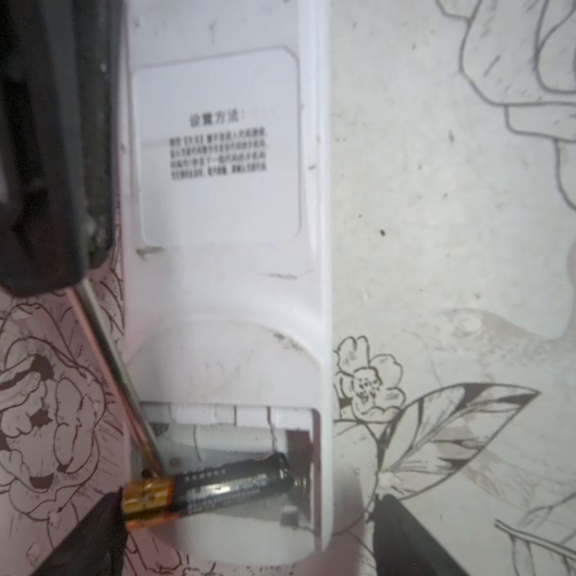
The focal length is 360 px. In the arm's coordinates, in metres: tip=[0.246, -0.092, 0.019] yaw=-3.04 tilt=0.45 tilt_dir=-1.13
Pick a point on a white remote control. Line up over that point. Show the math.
White remote control: at (222, 165)
Going straight down, the gripper lands at: (245, 518)
Error right in the image ≈ -0.005 m
Error up in the image ≈ 0.084 m
Image right, in the arm's axes = (cos(yaw), sin(yaw)) = (cos(-3.04), sin(-3.04)) = (-0.995, -0.101)
Image up, in the arm's axes = (-sin(yaw), cos(yaw)) = (0.101, -0.995)
Move = error right × image right + error up × image up = -0.005 × (-0.995, -0.101) + 0.084 × (0.101, -0.995) = (0.013, -0.083) m
Target = tip + move = (0.246, -0.092) + (0.013, -0.083) = (0.259, -0.175) m
Distance to move = √(0.013² + (-0.083)²) = 0.084 m
Already lined up (within 0.02 m)? 0.084 ≥ 0.02, so no
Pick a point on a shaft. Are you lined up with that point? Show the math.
Shaft: at (117, 375)
Going straight down, the gripper lands at: (245, 518)
Error right in the image ≈ -0.027 m
Error up in the image ≈ 0.038 m
Image right, in the arm's axes = (cos(yaw), sin(yaw)) = (cos(-3.04), sin(-3.04)) = (-0.995, -0.101)
Image up, in the arm's axes = (-sin(yaw), cos(yaw)) = (0.101, -0.995)
Move = error right × image right + error up × image up = -0.027 × (-0.995, -0.101) + 0.038 × (0.101, -0.995) = (0.031, -0.035) m
Target = tip + move = (0.246, -0.092) + (0.031, -0.035) = (0.277, -0.127) m
Distance to move = √(0.031² + (-0.035)²) = 0.047 m
Lined up (within 0.02 m)? 0.047 ≥ 0.02, so no
